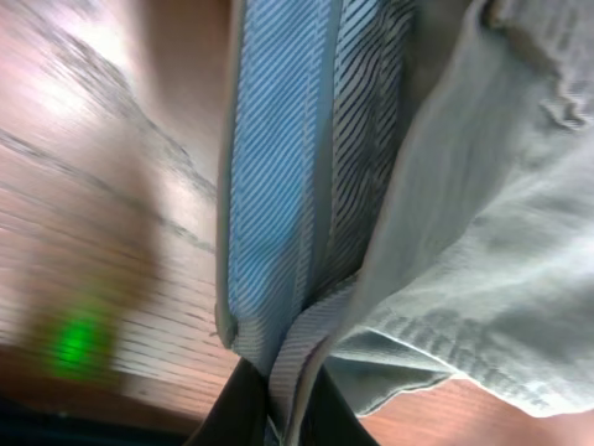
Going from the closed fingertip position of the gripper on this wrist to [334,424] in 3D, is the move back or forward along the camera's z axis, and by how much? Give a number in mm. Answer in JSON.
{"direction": "back", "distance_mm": 36}

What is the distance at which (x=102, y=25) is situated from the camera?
0.281 ft

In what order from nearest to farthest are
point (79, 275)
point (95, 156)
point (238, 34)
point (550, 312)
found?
point (238, 34) < point (95, 156) < point (79, 275) < point (550, 312)

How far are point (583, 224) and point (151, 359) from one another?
0.567ft

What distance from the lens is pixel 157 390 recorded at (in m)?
0.180

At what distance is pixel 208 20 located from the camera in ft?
0.292

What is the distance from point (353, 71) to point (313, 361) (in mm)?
65

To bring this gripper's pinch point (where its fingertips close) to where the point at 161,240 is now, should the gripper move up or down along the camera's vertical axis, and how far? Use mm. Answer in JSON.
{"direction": "up", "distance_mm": 28}

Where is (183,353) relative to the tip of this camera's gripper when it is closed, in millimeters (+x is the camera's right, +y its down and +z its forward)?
(-42, 20, 70)

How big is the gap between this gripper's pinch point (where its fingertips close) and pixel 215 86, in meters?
0.070

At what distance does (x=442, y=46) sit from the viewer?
0.100m

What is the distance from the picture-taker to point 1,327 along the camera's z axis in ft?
0.454

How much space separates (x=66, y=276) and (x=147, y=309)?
0.099 feet

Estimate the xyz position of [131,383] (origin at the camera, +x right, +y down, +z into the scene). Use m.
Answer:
(-0.073, 0.070, 0.172)

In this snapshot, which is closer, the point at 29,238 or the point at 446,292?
the point at 29,238

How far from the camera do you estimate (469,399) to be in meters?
0.238

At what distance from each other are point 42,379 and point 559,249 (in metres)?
0.210

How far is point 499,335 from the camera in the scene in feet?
0.586

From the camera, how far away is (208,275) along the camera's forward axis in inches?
5.49

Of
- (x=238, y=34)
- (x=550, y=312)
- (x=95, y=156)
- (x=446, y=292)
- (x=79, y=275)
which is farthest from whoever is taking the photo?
(x=550, y=312)

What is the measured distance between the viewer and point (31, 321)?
0.455 feet

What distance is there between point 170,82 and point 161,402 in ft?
0.498

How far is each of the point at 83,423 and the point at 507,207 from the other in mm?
203

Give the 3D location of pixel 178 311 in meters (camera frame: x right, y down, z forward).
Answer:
(-0.044, 0.033, 0.148)

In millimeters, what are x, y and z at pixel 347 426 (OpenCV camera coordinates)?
(7, 29, 58)

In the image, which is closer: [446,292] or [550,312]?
[446,292]
